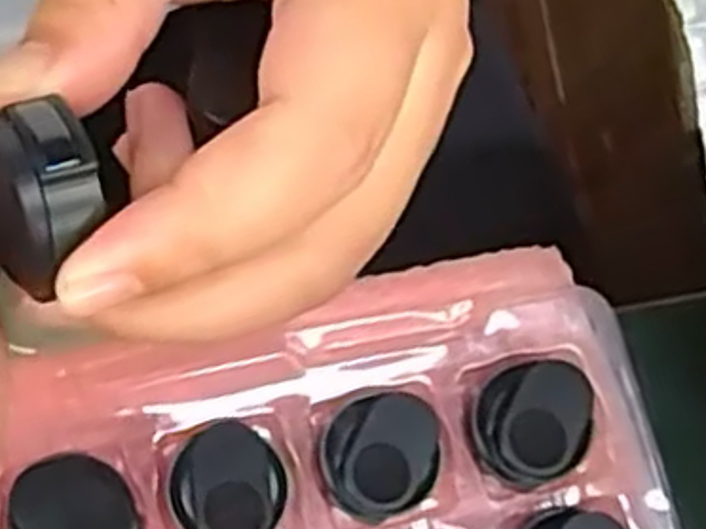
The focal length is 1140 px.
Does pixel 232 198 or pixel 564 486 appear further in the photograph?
pixel 564 486

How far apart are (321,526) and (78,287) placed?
0.419 feet

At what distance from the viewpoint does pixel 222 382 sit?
0.905ft

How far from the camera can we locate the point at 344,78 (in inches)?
6.36

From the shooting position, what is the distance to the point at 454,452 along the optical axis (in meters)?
0.280

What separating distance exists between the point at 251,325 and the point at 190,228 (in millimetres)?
26

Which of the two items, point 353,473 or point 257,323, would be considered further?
point 353,473

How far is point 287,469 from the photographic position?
0.273 metres

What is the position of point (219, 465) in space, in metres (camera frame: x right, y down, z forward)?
(-0.031, 0.047, 0.262)

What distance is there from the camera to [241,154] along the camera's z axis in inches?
6.26

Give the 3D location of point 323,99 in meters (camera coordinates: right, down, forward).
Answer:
(-0.004, -0.023, 0.160)

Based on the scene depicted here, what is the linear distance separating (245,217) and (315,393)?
0.122 m

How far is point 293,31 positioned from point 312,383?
0.411ft

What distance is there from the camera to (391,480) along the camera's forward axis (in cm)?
26.4

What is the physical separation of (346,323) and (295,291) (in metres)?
0.113

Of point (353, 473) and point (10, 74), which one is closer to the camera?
point (10, 74)

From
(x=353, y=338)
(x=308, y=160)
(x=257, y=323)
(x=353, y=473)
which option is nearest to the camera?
(x=308, y=160)

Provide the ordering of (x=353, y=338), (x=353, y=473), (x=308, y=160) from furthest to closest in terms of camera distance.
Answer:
(x=353, y=338) → (x=353, y=473) → (x=308, y=160)

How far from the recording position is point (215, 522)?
0.257 m

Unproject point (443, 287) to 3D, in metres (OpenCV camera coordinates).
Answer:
(0.023, 0.006, 0.301)

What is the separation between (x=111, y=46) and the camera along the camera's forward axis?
0.177m

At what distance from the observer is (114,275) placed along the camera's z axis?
161 mm

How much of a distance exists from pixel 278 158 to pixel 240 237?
0.041 feet
